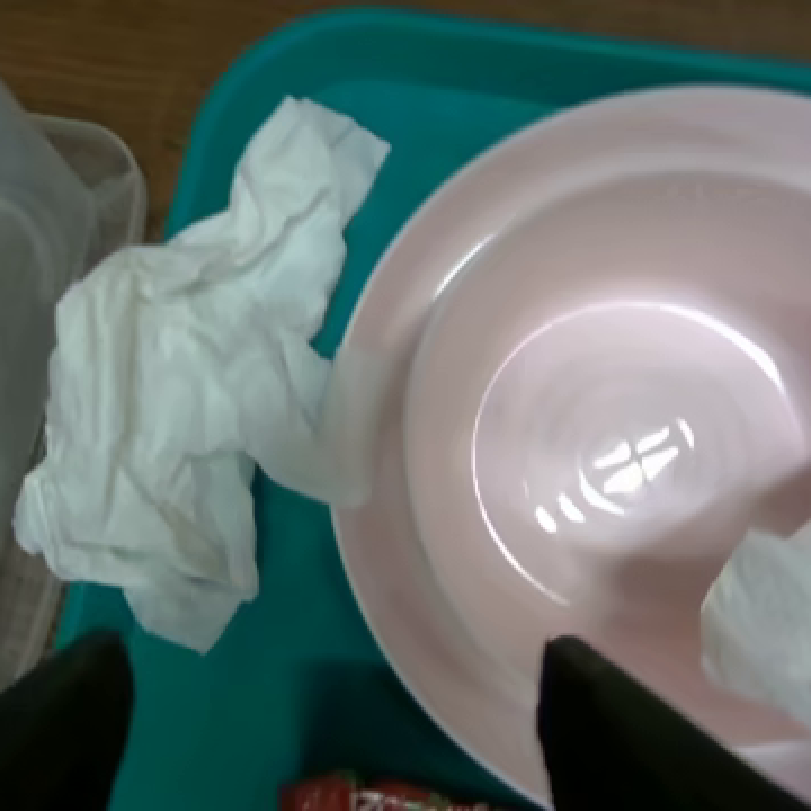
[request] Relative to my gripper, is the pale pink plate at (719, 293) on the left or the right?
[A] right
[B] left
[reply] [A] right
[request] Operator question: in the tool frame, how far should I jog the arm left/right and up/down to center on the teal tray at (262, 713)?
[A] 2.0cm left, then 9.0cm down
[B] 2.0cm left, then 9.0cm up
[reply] [A] 2.0cm left, then 9.0cm down
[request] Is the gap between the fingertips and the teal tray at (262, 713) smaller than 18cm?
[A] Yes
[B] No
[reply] [A] Yes
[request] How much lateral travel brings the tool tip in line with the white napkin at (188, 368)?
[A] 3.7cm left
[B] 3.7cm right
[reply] [A] 3.7cm left
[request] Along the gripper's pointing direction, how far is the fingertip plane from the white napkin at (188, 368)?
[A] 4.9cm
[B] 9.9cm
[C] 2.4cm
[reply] [B] 9.9cm
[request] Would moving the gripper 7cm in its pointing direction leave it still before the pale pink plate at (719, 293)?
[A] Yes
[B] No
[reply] [A] Yes
